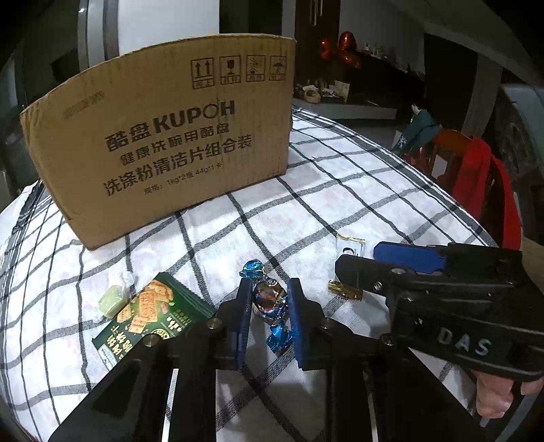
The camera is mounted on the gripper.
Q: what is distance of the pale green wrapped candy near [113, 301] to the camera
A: 11.5cm
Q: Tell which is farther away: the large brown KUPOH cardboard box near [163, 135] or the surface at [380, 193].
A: the surface at [380, 193]
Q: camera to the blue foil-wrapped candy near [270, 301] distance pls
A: 11.9cm
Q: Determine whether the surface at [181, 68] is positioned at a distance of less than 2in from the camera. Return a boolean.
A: false
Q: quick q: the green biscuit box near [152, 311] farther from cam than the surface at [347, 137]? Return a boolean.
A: false
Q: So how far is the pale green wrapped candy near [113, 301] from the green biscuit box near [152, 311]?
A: 3.9cm
